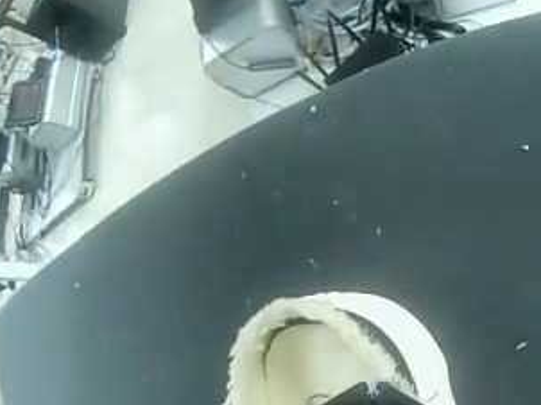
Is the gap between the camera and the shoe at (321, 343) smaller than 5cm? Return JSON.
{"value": false}
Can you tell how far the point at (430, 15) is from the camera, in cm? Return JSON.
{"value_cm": 79}
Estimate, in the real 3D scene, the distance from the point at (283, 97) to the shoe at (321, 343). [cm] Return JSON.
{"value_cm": 93}
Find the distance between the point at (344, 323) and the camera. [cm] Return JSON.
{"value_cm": 10}
